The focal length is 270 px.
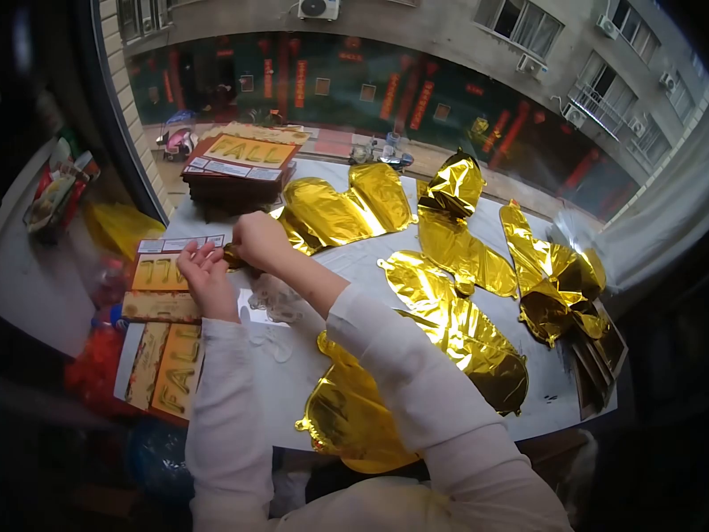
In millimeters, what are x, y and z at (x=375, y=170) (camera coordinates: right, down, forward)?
(52, -231, 634)

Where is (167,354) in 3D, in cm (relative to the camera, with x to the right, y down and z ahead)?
(-29.8, 13.7, 34.5)

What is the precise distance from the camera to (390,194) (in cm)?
59.3

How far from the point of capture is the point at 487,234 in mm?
598

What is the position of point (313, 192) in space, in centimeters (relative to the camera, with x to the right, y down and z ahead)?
(-8.7, -15.8, 56.6)

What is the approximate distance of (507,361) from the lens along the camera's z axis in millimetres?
442

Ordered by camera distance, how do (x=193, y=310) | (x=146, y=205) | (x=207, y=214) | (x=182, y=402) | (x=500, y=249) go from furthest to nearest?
(x=146, y=205), (x=500, y=249), (x=207, y=214), (x=193, y=310), (x=182, y=402)

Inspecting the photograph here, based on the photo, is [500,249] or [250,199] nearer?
[250,199]

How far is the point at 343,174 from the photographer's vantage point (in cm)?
61.0

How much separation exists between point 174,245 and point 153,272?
0.066m

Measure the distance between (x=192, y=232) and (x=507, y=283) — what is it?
66.2 cm

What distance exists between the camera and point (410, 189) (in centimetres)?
62.6

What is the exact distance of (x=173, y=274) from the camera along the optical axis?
404mm

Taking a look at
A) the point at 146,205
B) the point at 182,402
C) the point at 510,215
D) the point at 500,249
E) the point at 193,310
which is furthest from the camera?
the point at 146,205

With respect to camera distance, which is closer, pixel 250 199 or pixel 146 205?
pixel 250 199

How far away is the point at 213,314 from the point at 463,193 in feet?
1.824

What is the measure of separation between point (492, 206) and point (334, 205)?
43.4 centimetres

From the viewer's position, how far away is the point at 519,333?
0.479 meters

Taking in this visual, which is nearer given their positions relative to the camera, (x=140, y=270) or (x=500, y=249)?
(x=140, y=270)

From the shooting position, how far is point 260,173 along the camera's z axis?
0.430m

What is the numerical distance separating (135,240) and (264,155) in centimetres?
64.8

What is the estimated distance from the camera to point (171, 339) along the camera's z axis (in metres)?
0.358

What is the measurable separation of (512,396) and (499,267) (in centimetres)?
28.1
